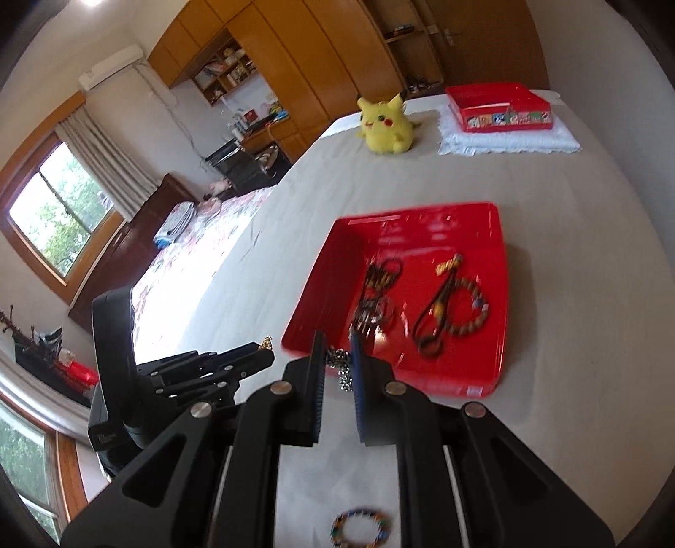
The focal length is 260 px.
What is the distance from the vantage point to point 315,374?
0.291 feet

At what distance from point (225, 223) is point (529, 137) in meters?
1.879

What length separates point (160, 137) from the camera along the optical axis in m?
2.040

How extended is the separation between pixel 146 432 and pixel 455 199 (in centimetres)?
50.6

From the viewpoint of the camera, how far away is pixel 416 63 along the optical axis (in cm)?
149.0

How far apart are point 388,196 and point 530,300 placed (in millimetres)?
341

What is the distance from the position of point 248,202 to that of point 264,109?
1.754m

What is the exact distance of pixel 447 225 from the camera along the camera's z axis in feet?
1.138

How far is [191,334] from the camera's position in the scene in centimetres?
54.5

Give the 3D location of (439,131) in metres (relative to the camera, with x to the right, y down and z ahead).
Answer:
(0.274, -0.394, 0.585)

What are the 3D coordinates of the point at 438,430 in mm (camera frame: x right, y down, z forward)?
(26, 40, 56)

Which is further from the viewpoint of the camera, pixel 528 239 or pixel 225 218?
pixel 225 218

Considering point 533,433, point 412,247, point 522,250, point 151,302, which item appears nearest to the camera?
point 533,433

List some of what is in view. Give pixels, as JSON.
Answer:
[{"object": "silver chain", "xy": [344, 373]}, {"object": "multicoloured bead bracelet", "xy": [361, 527]}]

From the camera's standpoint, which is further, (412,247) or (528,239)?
(412,247)

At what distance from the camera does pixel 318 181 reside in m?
0.693

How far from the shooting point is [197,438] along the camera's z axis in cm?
5.1

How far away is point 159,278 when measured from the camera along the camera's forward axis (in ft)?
5.867
